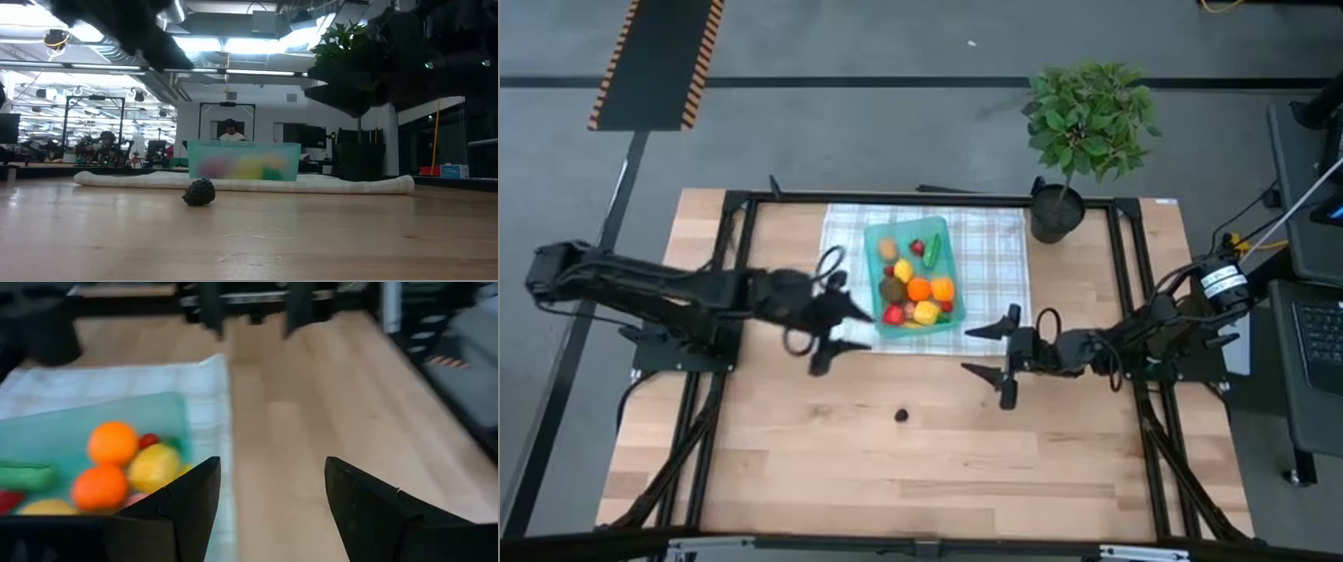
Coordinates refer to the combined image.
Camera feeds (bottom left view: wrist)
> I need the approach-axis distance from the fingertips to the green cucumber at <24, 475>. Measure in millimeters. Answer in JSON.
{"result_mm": 135}
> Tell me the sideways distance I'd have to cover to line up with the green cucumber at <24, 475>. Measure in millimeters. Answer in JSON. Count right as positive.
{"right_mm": -255}
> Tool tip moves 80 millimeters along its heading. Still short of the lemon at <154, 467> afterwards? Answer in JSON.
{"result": true}
